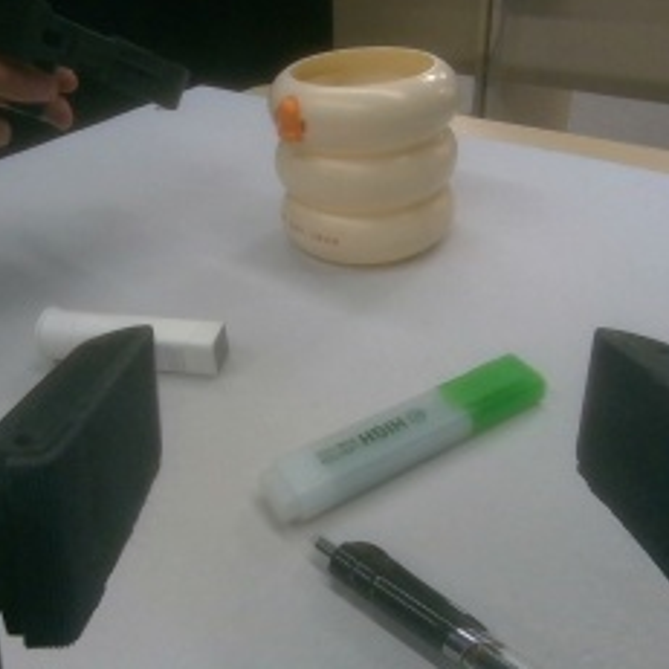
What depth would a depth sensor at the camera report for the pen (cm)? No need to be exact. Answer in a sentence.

The estimated depth of the pen from the camera is 19 cm.

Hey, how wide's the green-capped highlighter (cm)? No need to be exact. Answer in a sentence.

The width across the green-capped highlighter works out to 2 cm.

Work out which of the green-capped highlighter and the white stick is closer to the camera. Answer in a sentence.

Of the green-capped highlighter and the white stick, the lower depth value goes to the green-capped highlighter.

